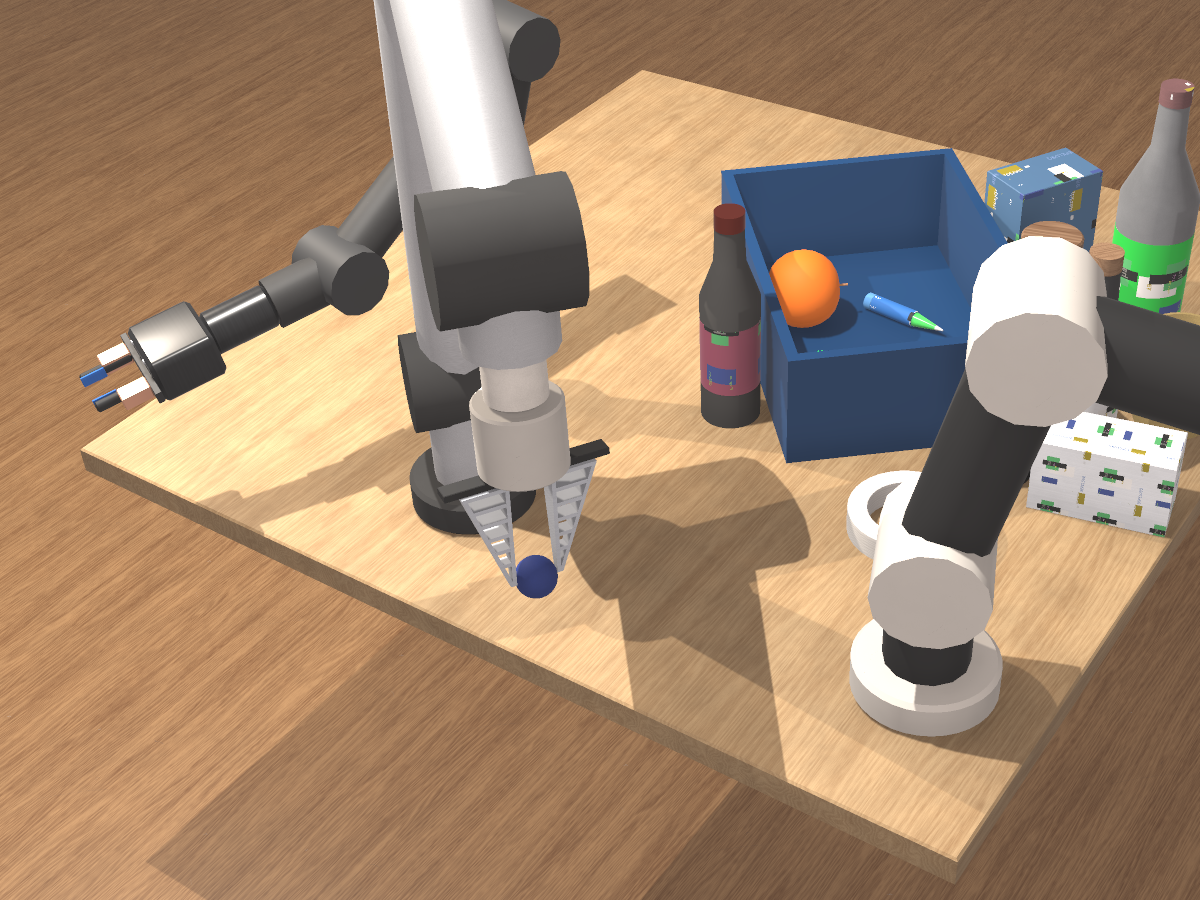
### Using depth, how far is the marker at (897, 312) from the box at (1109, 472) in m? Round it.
0.4 m

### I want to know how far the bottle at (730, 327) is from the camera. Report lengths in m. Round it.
1.7 m

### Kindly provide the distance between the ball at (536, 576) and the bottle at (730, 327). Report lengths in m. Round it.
0.5 m

